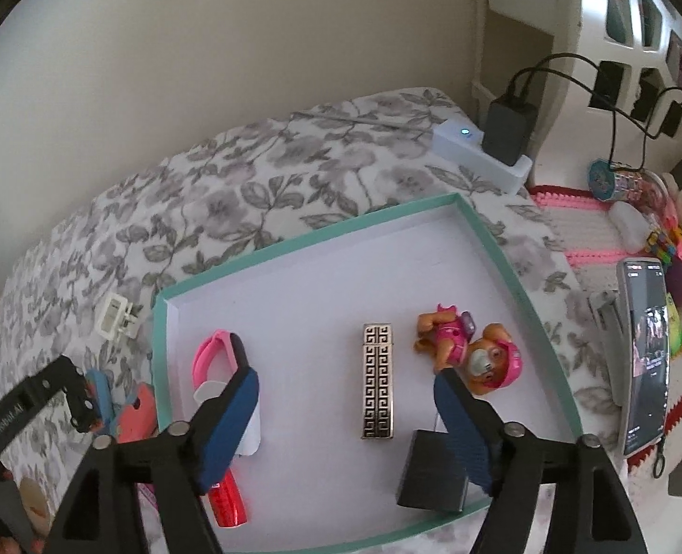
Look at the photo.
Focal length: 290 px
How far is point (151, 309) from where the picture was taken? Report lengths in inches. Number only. 10.4
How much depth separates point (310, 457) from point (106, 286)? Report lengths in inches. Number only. 4.8
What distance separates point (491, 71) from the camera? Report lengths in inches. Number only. 14.2
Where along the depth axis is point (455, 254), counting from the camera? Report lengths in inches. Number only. 9.4
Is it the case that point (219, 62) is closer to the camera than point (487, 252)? no
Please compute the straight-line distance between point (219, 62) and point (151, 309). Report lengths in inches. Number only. 15.3
